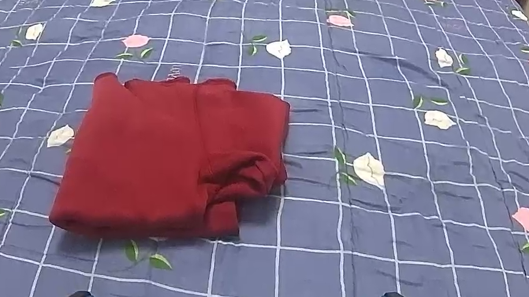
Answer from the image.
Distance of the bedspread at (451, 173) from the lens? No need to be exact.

around 0.53 m

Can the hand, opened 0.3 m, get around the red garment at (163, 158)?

yep

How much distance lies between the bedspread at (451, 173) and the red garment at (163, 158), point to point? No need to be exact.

around 0.38 m

